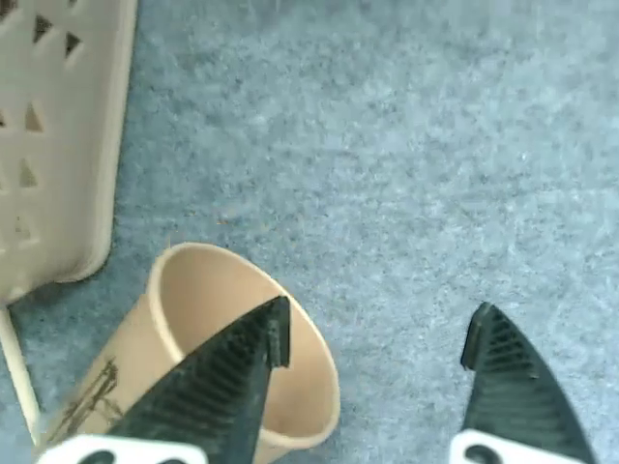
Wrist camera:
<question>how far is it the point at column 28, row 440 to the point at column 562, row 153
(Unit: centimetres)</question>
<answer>Approximately 25.8 cm.</answer>
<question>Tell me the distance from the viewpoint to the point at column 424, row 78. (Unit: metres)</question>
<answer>Close to 0.167 m.</answer>
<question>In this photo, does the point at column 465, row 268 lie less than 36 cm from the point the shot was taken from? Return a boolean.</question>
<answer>True</answer>
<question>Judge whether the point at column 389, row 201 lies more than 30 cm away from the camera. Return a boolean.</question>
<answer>False</answer>
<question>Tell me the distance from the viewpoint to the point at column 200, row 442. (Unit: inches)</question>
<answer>It's roughly 3.1 in from the lens.</answer>
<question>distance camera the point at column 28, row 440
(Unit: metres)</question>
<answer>The depth is 0.195 m.</answer>
